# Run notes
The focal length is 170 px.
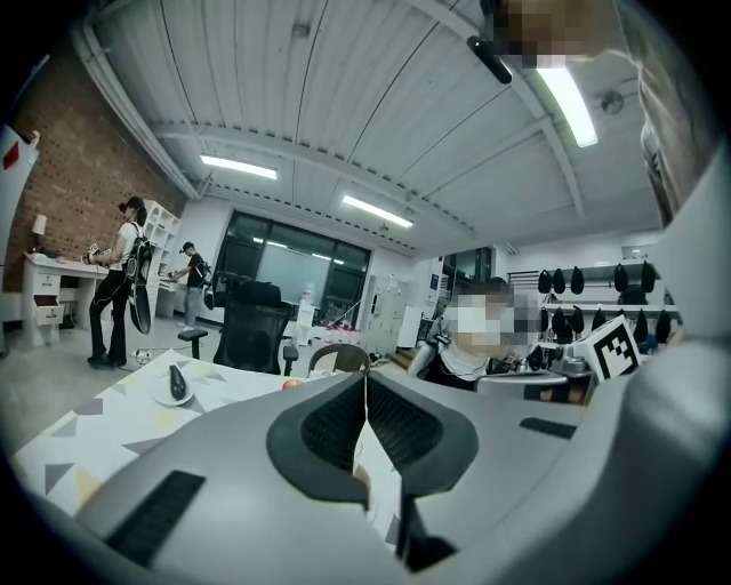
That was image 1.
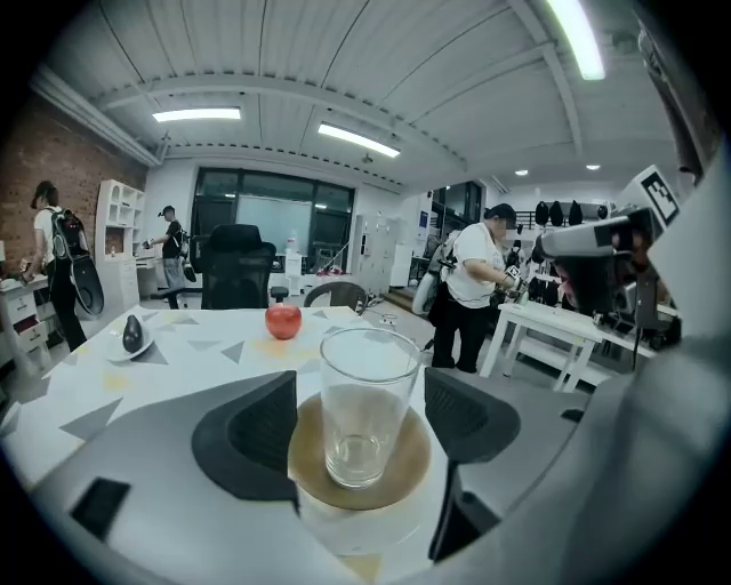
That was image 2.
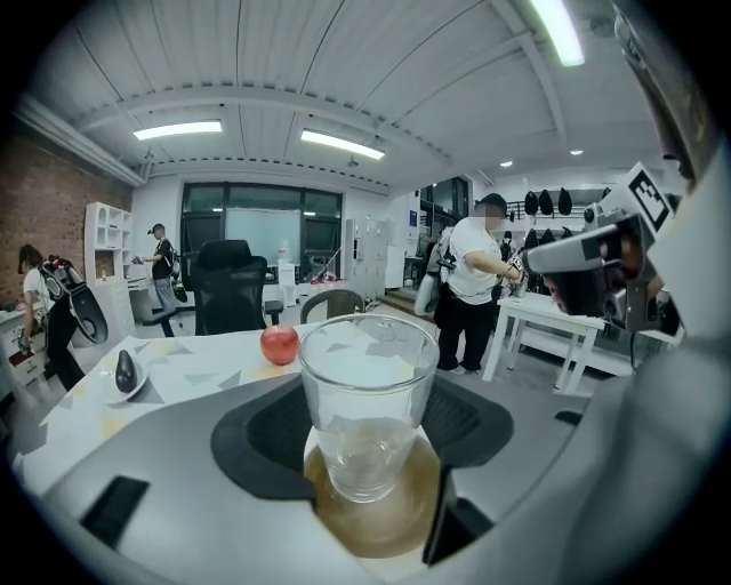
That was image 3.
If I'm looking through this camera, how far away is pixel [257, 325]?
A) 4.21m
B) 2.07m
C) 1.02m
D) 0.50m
C) 1.02m
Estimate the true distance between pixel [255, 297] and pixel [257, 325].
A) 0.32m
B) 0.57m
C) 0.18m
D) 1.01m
C) 0.18m
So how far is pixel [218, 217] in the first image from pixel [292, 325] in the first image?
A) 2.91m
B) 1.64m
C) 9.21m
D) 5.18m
A) 2.91m
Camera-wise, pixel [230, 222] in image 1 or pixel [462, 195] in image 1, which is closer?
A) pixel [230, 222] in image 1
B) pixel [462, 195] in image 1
B) pixel [462, 195] in image 1
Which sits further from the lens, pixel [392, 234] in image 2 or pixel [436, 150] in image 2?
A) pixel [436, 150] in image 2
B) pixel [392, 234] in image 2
B) pixel [392, 234] in image 2
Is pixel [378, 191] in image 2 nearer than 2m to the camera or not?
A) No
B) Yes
A) No
